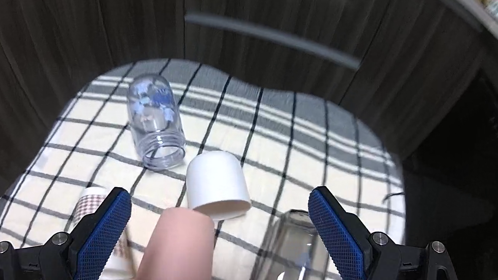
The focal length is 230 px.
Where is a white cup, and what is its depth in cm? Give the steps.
Pixel: (216, 183)
Edge pixels: (185, 191), (245, 179)
Span in pixels = sqrt((245 - 185)^2 + (191 - 179)^2) = 61 px
True span ≈ 6.5 cm
Distance from the camera = focal length * true span / span in pixels = 230 * 6.5 / 61 = 24.5 cm
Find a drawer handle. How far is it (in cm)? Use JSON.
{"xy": [271, 33], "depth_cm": 67.0}
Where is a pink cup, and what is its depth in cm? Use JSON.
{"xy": [174, 263], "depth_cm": 17.6}
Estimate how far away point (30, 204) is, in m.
0.240
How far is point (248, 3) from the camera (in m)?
0.623
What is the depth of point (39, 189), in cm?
25.7
